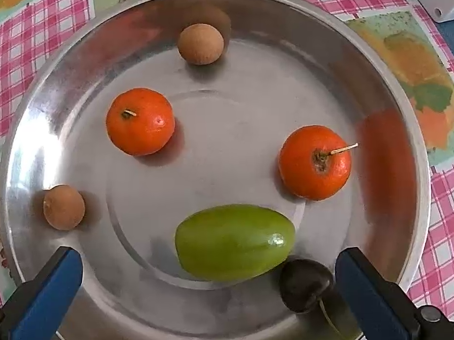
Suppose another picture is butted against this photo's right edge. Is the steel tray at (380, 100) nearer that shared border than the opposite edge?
Yes.

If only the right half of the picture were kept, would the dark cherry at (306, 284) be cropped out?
No.

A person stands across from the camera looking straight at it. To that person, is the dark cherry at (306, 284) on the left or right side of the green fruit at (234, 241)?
Left.

